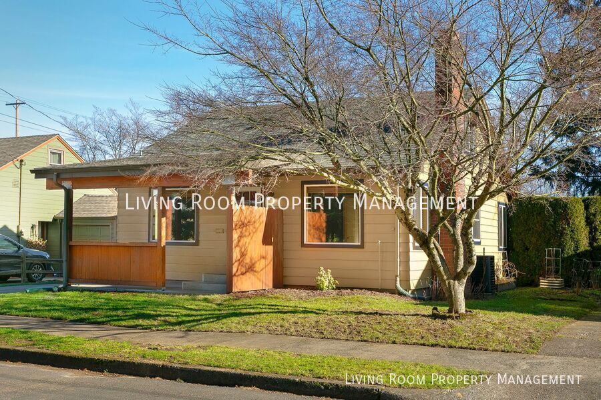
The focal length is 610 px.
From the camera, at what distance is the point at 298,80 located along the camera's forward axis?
32.0 feet

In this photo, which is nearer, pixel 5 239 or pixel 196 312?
pixel 196 312

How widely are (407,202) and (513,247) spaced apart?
1070cm

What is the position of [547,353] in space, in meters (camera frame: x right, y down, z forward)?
(3.37, 2.09, 8.26)

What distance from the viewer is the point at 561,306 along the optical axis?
1335cm

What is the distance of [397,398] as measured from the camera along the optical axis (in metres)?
6.30

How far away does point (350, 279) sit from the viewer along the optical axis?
48.1 feet

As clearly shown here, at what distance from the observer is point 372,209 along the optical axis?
47.8ft

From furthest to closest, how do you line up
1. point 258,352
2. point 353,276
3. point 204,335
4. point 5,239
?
point 5,239 → point 353,276 → point 204,335 → point 258,352

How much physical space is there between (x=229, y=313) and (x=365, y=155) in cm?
400

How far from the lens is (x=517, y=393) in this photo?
254 inches

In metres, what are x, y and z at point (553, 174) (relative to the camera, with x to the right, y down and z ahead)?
(4.91, -0.50, 11.78)

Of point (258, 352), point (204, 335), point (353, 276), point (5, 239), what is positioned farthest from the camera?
point (5, 239)

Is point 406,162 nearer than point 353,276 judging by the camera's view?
Yes

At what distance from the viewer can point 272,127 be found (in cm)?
1022

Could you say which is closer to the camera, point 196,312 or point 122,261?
point 196,312

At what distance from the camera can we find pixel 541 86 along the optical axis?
340 inches

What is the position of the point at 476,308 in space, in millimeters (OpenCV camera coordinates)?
(3627, 2237, 12508)

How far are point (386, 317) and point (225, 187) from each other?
6.80 metres

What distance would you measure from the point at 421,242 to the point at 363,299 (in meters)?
3.06

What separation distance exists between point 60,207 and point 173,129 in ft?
77.7

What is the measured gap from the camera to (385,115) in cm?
941

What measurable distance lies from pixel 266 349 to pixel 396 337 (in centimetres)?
204
